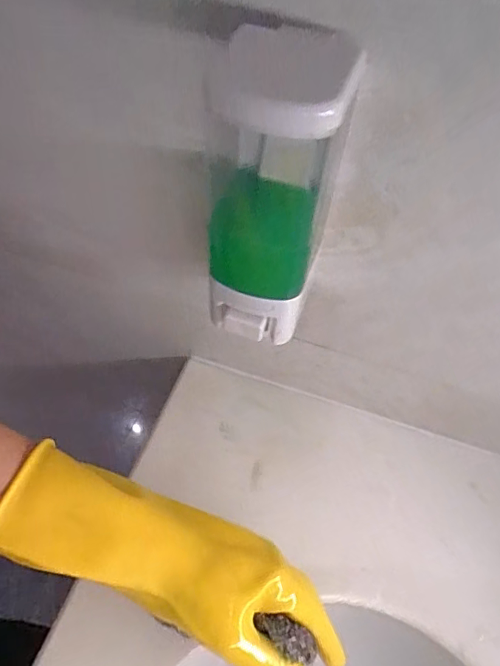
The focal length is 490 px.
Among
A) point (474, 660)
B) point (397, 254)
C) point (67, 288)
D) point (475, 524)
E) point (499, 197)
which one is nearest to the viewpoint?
point (499, 197)

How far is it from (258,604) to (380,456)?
22.0cm

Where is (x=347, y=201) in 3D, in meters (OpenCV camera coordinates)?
(0.067, -0.090, 0.333)

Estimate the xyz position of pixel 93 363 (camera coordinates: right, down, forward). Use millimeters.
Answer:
(-208, 41, 648)

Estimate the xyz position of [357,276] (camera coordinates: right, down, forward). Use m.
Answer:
(0.086, -0.045, 0.389)

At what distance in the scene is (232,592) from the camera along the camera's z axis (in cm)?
32.4

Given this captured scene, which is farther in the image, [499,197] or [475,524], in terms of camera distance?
[475,524]

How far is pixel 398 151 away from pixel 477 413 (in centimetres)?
28.0

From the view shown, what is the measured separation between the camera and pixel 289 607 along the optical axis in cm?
33.2

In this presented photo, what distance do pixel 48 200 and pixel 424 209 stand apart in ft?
1.11

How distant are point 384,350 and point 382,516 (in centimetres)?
16.2

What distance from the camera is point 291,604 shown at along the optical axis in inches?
13.06

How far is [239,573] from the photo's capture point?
33.1cm

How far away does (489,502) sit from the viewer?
0.48 metres

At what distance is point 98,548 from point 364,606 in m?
0.25

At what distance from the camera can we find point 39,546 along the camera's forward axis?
0.30 metres

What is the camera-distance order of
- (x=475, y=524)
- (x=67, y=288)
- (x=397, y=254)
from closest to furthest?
1. (x=397, y=254)
2. (x=475, y=524)
3. (x=67, y=288)

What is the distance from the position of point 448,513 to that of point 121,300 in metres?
0.40

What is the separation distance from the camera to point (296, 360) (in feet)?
1.73

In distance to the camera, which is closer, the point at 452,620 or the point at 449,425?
the point at 452,620

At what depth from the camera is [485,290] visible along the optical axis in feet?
1.17

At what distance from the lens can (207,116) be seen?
31.5 cm

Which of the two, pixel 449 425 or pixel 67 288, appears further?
pixel 67 288
